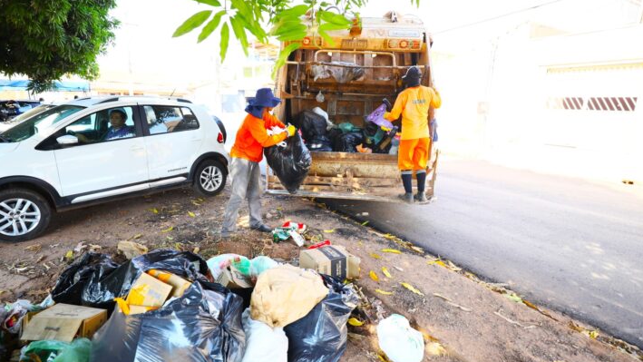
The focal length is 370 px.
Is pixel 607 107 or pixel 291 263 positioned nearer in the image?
pixel 291 263

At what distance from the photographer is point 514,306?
9.99 ft

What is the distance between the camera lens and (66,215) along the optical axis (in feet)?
16.2

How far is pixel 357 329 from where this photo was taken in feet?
8.48

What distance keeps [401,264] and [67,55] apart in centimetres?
652

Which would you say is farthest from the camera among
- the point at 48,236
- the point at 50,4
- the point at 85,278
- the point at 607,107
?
the point at 607,107

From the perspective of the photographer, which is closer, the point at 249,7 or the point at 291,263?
the point at 249,7

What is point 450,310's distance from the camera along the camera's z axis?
2912 mm

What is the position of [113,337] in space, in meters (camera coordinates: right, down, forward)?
(-1.04, 0.79, 1.83)

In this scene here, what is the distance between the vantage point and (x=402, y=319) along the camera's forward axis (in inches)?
97.5

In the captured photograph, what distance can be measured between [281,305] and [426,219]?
362 centimetres

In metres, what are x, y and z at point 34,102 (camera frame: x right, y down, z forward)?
(-10.46, -2.84, 13.33)

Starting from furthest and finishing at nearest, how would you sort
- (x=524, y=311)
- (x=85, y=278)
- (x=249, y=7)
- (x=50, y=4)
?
(x=50, y=4), (x=524, y=311), (x=85, y=278), (x=249, y=7)

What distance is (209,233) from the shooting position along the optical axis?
14.3 ft

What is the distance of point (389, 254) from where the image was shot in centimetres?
393

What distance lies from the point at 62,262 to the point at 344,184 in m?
3.26

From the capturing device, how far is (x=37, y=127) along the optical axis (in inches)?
171

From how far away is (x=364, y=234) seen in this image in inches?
177

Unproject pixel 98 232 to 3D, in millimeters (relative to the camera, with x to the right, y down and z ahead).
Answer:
(-2666, 618, 4382)

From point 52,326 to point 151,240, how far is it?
2.10 meters

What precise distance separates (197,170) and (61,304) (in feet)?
11.0

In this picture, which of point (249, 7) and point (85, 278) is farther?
point (85, 278)

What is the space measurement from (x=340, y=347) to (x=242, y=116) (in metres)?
13.3
